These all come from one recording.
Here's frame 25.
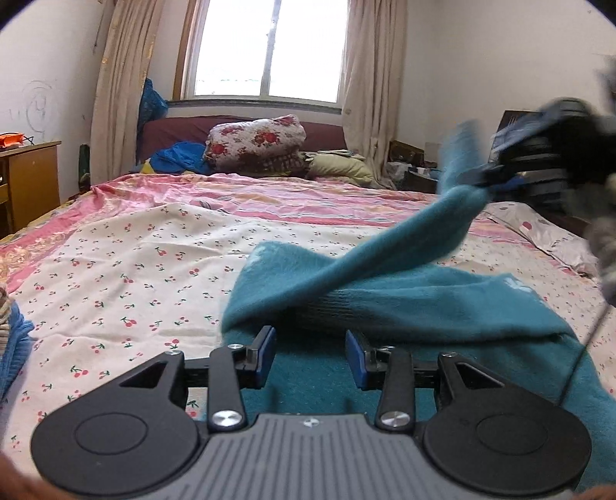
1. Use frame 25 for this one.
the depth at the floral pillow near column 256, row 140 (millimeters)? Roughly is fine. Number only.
1544
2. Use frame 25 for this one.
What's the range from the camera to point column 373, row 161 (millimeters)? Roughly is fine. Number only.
2105
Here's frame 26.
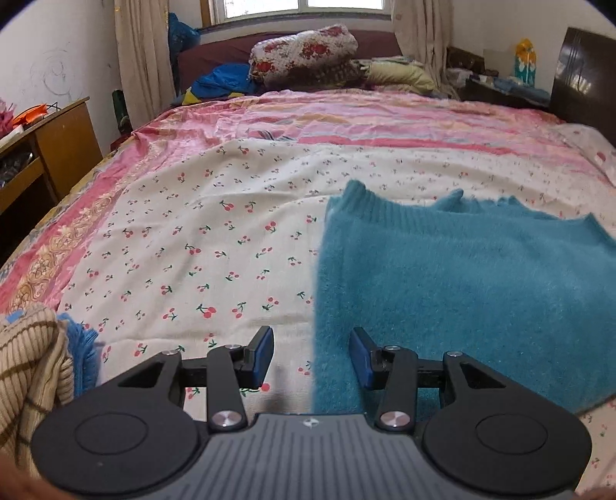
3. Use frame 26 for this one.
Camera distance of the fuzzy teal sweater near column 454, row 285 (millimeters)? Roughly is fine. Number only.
199
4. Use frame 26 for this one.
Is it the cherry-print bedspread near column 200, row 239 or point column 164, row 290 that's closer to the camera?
point column 164, row 290
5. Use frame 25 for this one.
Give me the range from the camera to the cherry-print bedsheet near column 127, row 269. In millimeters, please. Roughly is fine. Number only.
315
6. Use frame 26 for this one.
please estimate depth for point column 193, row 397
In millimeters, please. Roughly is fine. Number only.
171
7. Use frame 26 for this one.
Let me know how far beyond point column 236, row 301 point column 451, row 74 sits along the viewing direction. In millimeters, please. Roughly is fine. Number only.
1268
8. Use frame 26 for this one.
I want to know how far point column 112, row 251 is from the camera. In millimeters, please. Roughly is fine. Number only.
318
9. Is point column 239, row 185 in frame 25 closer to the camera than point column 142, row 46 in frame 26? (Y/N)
Y.
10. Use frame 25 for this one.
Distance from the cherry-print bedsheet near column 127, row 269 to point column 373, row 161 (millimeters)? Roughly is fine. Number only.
2099
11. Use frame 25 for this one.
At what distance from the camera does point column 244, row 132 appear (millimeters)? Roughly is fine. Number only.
1539
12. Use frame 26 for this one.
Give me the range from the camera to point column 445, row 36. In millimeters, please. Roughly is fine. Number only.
1416
